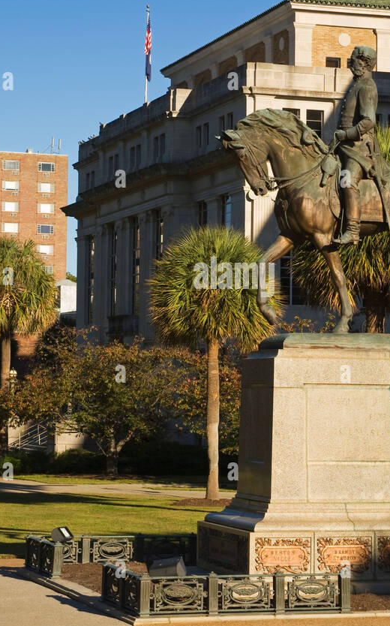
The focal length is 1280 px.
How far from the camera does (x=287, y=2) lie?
72.7m

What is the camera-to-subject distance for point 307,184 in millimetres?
18333

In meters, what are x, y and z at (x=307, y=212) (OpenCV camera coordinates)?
(1.61, -1.44, 18.22)

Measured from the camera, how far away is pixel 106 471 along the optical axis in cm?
6169

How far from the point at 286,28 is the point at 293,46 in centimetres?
209

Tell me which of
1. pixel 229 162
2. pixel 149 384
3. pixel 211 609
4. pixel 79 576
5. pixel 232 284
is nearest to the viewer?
pixel 211 609

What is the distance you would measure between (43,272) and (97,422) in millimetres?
11517

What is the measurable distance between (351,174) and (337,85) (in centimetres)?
4688

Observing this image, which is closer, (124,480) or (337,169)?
(337,169)

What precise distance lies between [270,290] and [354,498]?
263 inches

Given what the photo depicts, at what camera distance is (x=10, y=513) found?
35049 mm

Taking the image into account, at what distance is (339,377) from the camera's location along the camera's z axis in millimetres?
17651

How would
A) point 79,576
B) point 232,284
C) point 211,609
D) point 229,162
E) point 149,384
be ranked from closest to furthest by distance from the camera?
point 211,609 → point 79,576 → point 232,284 → point 149,384 → point 229,162

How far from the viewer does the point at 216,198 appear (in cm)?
7218

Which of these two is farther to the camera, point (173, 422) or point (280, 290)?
point (173, 422)

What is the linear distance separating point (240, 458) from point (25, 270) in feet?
154

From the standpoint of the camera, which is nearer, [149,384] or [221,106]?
[149,384]

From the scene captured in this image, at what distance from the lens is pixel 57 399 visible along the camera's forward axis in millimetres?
56464

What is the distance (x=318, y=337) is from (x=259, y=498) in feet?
7.80

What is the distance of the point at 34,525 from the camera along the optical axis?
100 ft

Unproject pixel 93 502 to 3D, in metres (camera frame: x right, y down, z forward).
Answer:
(-3.21, 5.98, 40.43)

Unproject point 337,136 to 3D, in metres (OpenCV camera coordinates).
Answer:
(2.07, -2.55, 18.48)

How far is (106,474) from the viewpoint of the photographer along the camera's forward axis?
60567 millimetres
